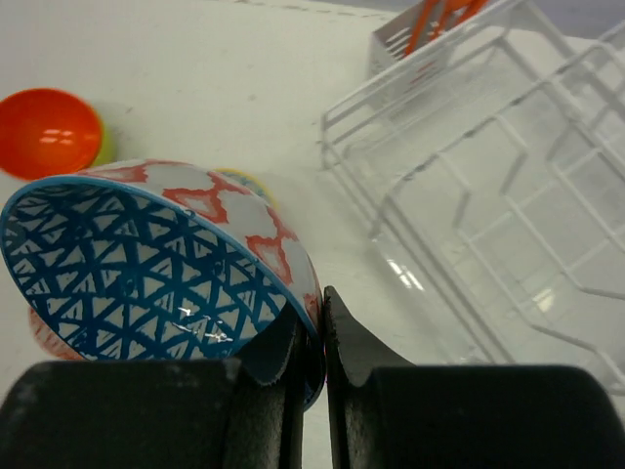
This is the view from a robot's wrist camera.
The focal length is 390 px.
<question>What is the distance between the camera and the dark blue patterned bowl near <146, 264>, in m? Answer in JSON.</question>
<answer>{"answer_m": 0.165}</answer>
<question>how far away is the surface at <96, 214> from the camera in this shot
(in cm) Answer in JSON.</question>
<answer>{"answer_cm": 13.7}</answer>
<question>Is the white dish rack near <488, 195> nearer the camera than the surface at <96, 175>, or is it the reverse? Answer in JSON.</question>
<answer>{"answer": "surface at <96, 175>"}</answer>
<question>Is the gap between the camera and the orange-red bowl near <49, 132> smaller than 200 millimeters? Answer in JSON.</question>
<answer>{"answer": false}</answer>
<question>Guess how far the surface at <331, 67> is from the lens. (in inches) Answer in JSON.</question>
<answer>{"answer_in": 19.9}</answer>
